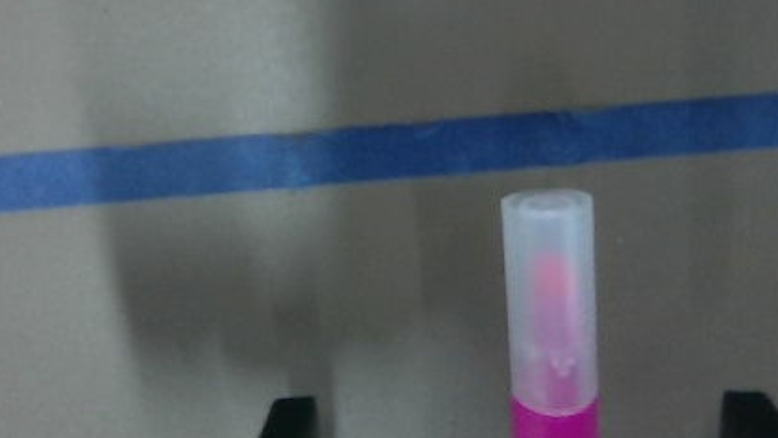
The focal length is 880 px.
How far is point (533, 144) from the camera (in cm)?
15.4
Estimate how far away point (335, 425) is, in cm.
16.2
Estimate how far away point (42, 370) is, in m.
0.157
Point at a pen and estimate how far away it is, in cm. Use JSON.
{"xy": [546, 223], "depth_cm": 15.2}
